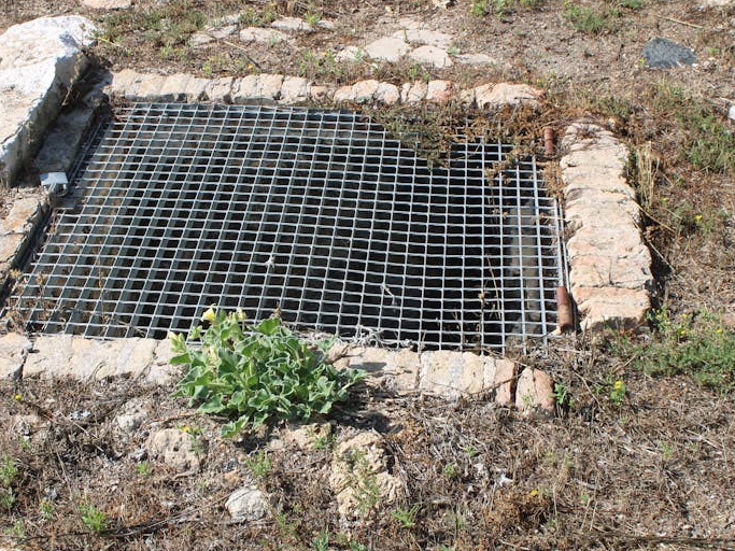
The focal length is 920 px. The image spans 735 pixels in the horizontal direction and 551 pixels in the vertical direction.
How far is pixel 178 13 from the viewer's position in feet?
18.0

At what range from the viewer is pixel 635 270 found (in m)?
3.65

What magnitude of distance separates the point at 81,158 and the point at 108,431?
1.85 meters

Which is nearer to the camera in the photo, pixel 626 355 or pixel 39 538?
pixel 39 538

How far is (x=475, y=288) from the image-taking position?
12.2ft

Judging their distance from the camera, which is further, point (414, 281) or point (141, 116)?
point (141, 116)

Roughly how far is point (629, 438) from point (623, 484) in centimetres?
20

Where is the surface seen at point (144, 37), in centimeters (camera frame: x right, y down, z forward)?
(-129, -138, 530)

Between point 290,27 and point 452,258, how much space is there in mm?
2160

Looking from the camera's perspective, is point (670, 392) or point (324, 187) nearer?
point (670, 392)

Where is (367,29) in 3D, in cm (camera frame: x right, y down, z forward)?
(0, -144, 539)

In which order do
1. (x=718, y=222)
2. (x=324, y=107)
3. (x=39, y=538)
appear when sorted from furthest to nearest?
1. (x=324, y=107)
2. (x=718, y=222)
3. (x=39, y=538)

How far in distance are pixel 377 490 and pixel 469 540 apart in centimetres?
31

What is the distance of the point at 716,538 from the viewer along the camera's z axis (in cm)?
277

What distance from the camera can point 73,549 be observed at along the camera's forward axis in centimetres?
273

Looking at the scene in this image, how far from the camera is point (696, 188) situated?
4.13 meters

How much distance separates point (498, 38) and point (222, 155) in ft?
5.98

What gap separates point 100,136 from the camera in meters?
4.63

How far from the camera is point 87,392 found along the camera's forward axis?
3.22 meters

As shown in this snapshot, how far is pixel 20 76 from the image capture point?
4.61m

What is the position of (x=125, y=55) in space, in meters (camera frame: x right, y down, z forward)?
(-1.37, -1.25, 5.16)

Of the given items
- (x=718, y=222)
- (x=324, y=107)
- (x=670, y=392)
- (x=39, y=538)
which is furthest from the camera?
(x=324, y=107)

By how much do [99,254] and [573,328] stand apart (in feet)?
6.61
